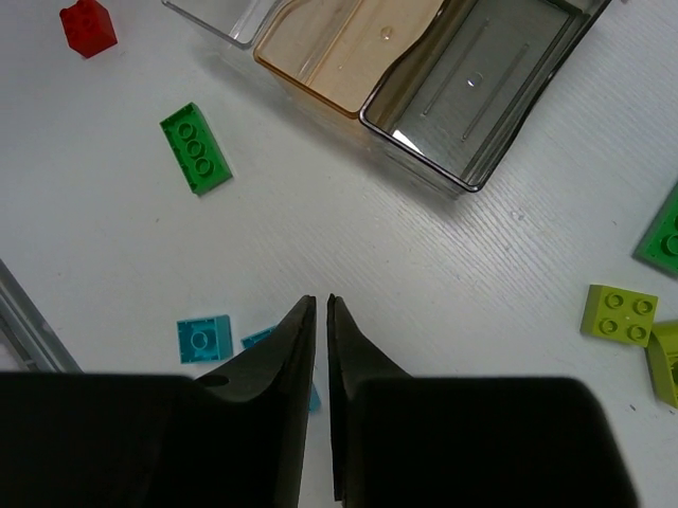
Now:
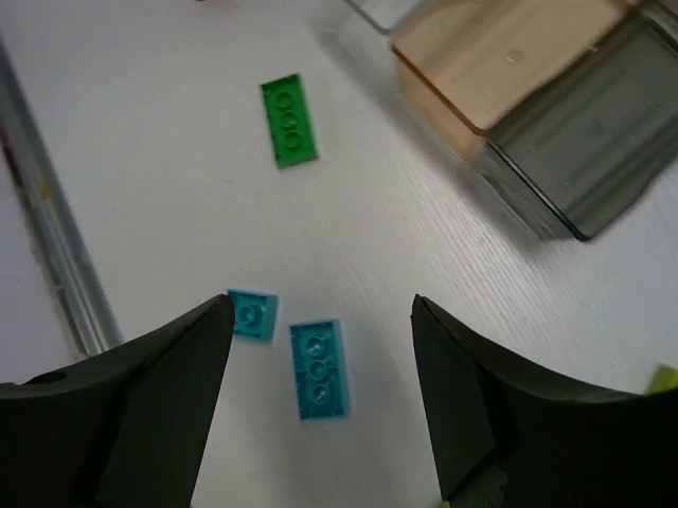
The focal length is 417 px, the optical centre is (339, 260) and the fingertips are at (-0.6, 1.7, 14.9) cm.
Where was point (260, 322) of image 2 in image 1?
[215, 344]
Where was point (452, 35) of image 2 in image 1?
[325, 28]
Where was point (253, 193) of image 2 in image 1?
[181, 225]
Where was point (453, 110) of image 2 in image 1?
[325, 101]
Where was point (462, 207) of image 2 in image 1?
[374, 187]
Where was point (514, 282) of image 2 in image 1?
[439, 243]
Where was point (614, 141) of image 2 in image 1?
[497, 88]
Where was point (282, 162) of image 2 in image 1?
[199, 189]
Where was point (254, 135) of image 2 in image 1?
[168, 171]
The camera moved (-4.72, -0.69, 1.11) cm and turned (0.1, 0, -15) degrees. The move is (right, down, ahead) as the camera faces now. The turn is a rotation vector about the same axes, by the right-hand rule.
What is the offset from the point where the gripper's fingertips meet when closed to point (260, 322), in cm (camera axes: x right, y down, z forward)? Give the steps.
Match in image 1: (215, 344)
Lens distortion: small
Corrected for the turn = (215, 344) rotated by (-0.1, 0, 15) degrees = (197, 310)
Parallax in x = 197 − 260 = -63 px
Pixels from centre = 197 − 339 = -142 px
Depth = (focal length × move right − pixels from centre × move ahead) / parallax = (417 × (-4.72) − (-142) × 1.11) / (-63) = (-1968.24 − (-157.62)) / (-63) = -1810.62 / (-63) = 28.7 cm
Right of the camera = (x − centre x) × depth / focal length = (260 − 339) × 28.7 / 417 = -5.4 cm
Down from the camera = (y − centre y) × depth / focal length = (322 − 260) × 28.7 / 417 = 4.3 cm
From the fingertips = (right, down, depth) − fingertips = (-5.4, 4.3, 28.7) − (-0.6, 1.7, 14.9) = (-4.8, 2.6, 13.8) cm
Between the fingers? no
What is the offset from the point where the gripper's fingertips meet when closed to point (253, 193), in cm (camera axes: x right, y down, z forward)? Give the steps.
Match in image 1: (181, 225)
Lens distortion: small
Corrected for the turn = (181, 225) rotated by (-0.1, 0, 15) degrees = (195, 186)
Parallax in x = 195 − 253 = -58 px
Pixels from centre = 195 − 339 = -144 px
Depth = (focal length × move right − pixels from centre × move ahead) / parallax = (417 × (-4.72) − (-144) × 1.11) / (-58) = (-1968.24 − (-159.84)) / (-58) = -1808.4 / (-58) = 31.2 cm
Right of the camera = (x − centre x) × depth / focal length = (253 − 339) × 31.2 / 417 = -6.4 cm
Down from the camera = (y − centre y) × depth / focal length = (193 − 260) × 31.2 / 417 = -5.0 cm
From the fingertips = (right, down, depth) − fingertips = (-6.4, -5.0, 31.2) − (-0.6, 1.7, 14.9) = (-5.8, -6.7, 16.3) cm
Between the fingers? no
